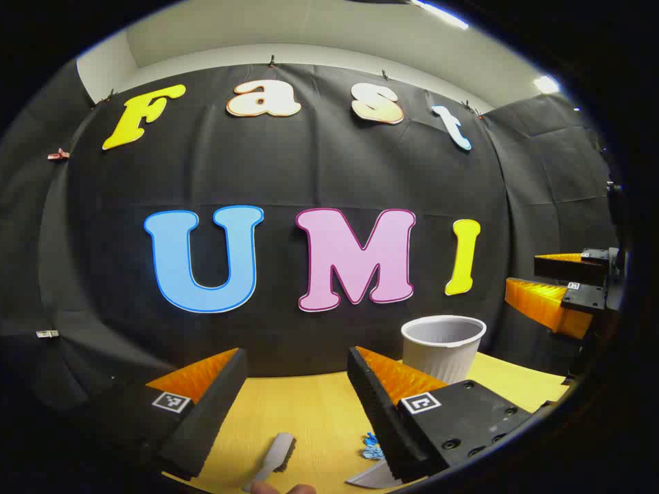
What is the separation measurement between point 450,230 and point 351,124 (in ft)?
1.52

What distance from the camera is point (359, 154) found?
54.1 cm

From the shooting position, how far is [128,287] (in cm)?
38.8

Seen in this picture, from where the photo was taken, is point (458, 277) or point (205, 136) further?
point (458, 277)

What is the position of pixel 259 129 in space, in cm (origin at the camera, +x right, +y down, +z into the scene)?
(-17.1, -35.3, 47.6)

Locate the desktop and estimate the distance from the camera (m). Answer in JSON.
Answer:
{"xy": [299, 412], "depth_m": 0.415}

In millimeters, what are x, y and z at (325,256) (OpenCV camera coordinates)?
(-9, 25, 521)

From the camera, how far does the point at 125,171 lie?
37.5 cm

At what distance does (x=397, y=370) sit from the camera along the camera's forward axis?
0.10 metres

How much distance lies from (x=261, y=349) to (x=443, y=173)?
80.2cm

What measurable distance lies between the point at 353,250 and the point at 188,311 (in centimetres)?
45.0

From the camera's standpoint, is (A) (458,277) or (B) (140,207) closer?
(B) (140,207)

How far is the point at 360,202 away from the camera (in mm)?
539

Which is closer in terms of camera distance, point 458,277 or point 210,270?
point 210,270

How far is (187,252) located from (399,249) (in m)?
0.53

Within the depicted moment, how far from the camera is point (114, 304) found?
371 mm

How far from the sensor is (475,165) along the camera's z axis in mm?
657

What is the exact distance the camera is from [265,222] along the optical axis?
48.4cm

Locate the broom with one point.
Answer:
(274, 458)
